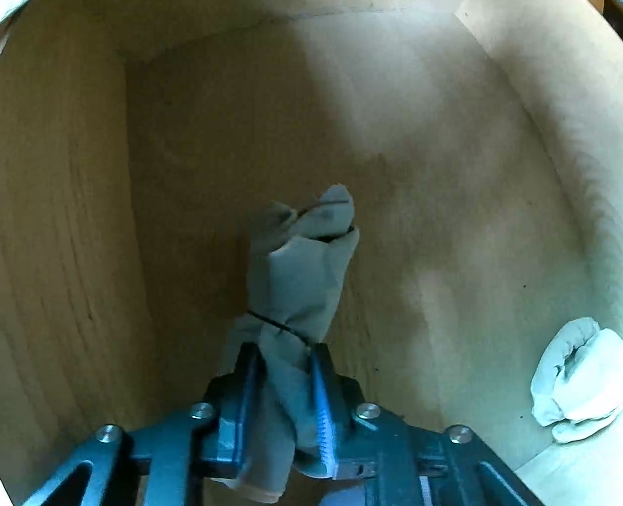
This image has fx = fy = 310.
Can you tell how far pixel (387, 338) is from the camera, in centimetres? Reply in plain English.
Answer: Estimated at 15.0 cm.
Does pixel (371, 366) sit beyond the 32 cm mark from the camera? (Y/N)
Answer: N
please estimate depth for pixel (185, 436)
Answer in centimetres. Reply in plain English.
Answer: 6.0 cm.
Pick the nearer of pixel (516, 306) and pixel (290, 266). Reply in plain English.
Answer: Pixel (290, 266) is closer to the camera.
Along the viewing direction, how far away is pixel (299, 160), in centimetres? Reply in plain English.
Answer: It's 16.9 cm away.
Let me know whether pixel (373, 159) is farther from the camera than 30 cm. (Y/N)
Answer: N
